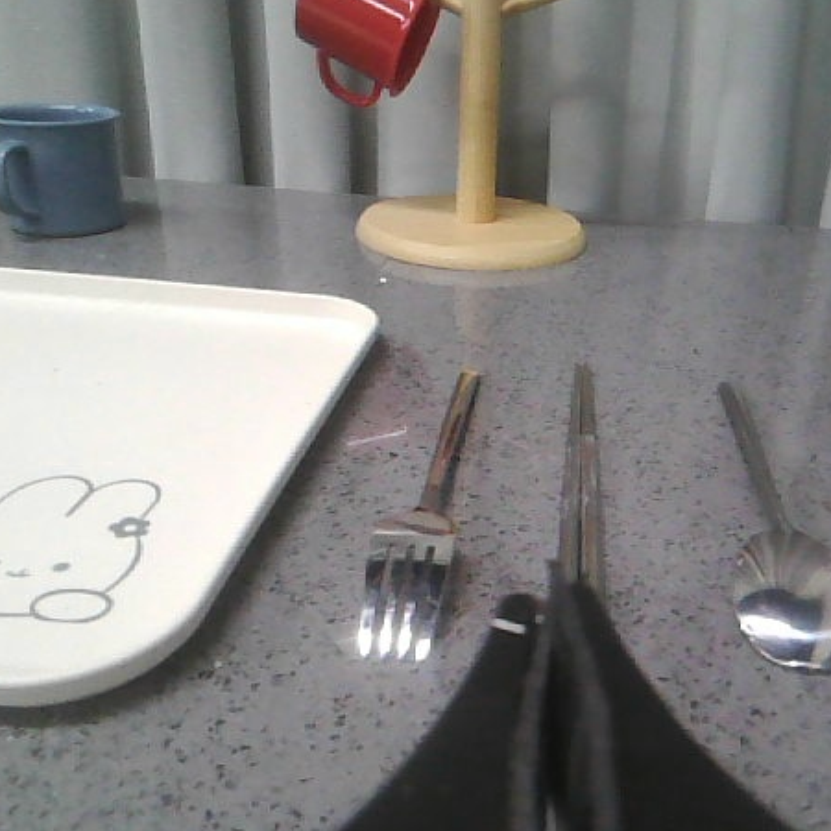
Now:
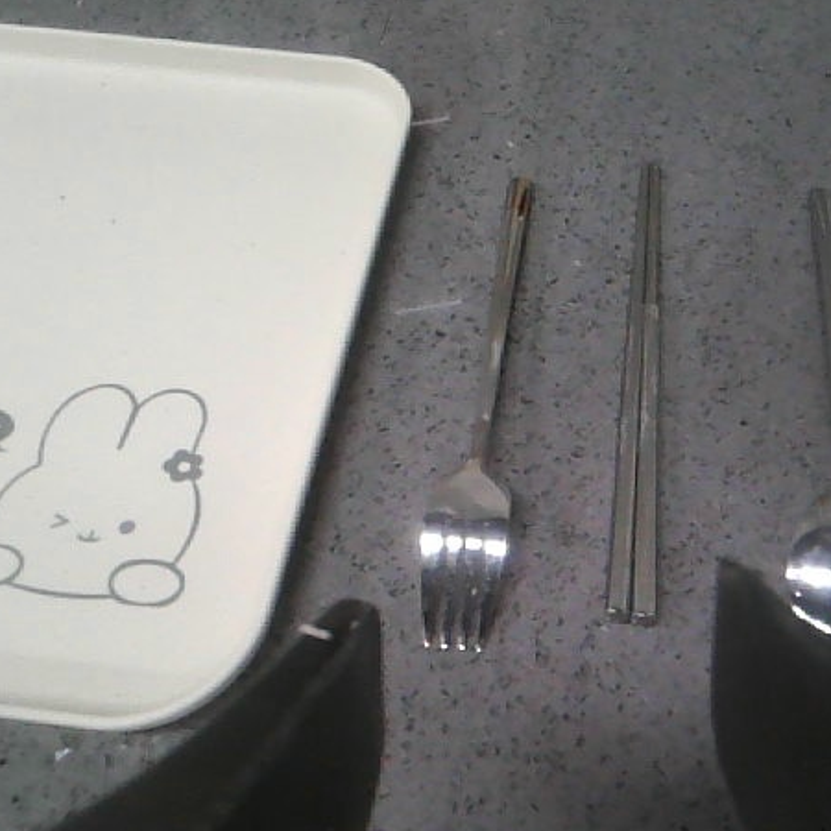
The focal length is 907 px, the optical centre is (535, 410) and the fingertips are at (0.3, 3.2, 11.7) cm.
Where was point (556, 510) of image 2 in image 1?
[502, 565]
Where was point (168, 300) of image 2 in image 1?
[139, 427]
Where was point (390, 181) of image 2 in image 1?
[354, 362]
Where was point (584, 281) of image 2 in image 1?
[526, 428]
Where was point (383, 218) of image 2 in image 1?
[345, 383]
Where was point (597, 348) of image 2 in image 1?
[539, 465]
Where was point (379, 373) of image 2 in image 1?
[333, 477]
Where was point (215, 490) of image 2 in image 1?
[157, 543]
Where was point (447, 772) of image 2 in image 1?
[379, 760]
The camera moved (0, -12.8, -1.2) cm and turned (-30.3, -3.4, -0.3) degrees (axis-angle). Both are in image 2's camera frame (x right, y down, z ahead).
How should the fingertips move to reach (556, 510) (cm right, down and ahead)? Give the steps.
In image 1: (502, 565)
Lens distortion: small
Corrected for the turn = (502, 565) rotated by (30.3, 3.4, 0.3) degrees = (557, 69)
Shift in y = 69 − 510 = -441 px
Pixels from centre = 69 − 410 = -341 px
Depth = (focal length × move down − pixels from centre × move ahead) / shift = (907 × (-12.8) − (-341) × (-1.2)) / (-441) = (-11609.6 − 409.2) / (-441) = -12018.8 / (-441) = 27.3 cm
Right of the camera = (x − centre x) × depth / focal length = (556 − 535) × 27.3 / 907 = 0.6 cm
Down from the camera = (y − centre y) × depth / focal length = (510 − 410) × 27.3 / 907 = 3.0 cm
Offset = (right, down, depth) − fingertips = (0.6, 3.0, 27.3) − (0.3, 3.2, 11.7) = (0.3, -0.2, 15.6) cm
Between the fingers? no
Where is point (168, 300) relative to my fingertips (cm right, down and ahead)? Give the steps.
In image 1: (139, 427)
Lens distortion: small
Corrected for the turn = (139, 427) rotated by (30.3, 3.4, 0.3) degrees = (152, -93)
Shift in y = -93 − 300 = -393 px
Pixels from centre = -93 − 410 = -503 px
Depth = (focal length × move down − pixels from centre × move ahead) / shift = (907 × (-12.8) − (-503) × (-1.2)) / (-393) = (-11609.6 − 603.6) / (-393) = -12213.2 / (-393) = 31.1 cm
Right of the camera = (x − centre x) × depth / focal length = (168 − 535) × 31.1 / 907 = -12.6 cm
Down from the camera = (y − centre y) × depth / focal length = (300 − 410) × 31.1 / 907 = -3.8 cm
Offset = (right, down, depth) − fingertips = (-12.6, -3.8, 31.1) − (0.3, 3.2, 11.7) = (-12.9, -7.0, 19.4) cm
Between the fingers? no
